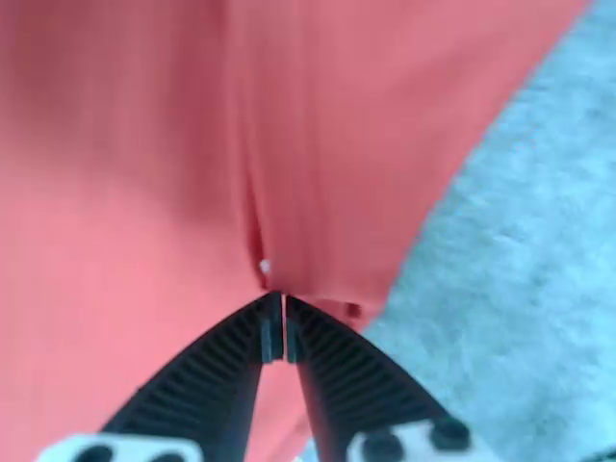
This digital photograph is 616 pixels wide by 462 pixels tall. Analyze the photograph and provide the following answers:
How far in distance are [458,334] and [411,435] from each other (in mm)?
111

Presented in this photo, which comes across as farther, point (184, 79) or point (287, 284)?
point (287, 284)

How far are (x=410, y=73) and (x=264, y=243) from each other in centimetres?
6.6

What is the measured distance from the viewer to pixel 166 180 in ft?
0.42

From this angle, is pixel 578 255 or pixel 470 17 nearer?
pixel 470 17

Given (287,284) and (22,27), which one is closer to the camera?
(22,27)

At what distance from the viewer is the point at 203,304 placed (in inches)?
5.78

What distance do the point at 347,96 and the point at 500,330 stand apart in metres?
0.12

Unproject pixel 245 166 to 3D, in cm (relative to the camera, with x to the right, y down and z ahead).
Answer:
(-1.8, -1.9, 12.8)

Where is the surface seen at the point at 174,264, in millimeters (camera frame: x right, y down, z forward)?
(-43, 10, 141)

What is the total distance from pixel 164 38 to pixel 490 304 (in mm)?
146

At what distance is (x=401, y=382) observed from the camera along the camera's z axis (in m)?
0.09

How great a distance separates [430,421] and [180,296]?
3.65 inches

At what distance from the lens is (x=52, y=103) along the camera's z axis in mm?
118

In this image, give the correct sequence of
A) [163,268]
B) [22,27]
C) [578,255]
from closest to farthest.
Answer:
[22,27] < [163,268] < [578,255]

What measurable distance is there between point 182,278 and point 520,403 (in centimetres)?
16.2

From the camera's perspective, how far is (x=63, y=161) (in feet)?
0.41

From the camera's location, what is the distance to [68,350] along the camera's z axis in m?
0.15

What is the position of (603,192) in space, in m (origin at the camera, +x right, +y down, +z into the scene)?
(0.104, -0.014, 0.152)

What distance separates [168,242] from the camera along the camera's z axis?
138mm

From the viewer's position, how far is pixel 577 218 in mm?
156

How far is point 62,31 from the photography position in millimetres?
110

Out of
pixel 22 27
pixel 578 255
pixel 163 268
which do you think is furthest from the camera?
pixel 578 255
